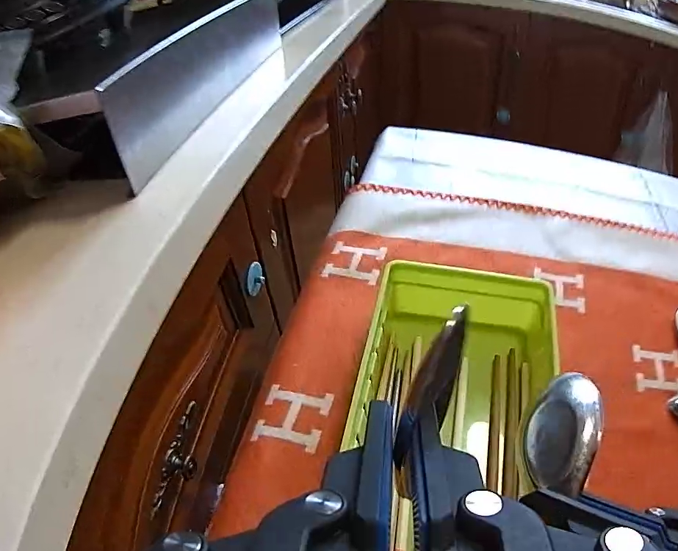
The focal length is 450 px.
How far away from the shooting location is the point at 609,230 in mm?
393

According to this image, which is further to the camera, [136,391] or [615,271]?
[615,271]

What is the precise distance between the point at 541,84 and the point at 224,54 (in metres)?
0.898

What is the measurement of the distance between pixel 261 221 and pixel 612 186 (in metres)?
0.405

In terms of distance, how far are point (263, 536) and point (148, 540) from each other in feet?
0.972

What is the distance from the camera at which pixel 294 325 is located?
34.0cm

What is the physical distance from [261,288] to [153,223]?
0.718 ft

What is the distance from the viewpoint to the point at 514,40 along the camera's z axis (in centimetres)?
93.8

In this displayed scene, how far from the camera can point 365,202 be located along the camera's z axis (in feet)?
1.433

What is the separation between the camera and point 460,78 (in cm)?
104.6

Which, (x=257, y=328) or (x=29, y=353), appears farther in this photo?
(x=257, y=328)

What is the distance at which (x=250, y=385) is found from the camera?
483mm

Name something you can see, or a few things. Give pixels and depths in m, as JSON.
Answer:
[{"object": "orange cloth", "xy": [629, 333], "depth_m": 0.306}, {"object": "green utensil tray", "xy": [534, 294], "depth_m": 0.294}, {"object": "large metal spoon", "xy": [440, 364], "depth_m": 0.114}, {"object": "kitchen counter", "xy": [86, 274], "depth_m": 0.257}]

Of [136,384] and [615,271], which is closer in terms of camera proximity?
[136,384]

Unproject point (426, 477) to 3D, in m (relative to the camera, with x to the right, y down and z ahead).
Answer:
(0.017, 0.041, 0.084)

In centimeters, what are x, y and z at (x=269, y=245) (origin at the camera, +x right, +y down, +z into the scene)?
(-7.9, -3.4, 50.8)

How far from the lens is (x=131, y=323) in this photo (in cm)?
24.1

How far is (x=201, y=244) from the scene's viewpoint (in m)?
0.316
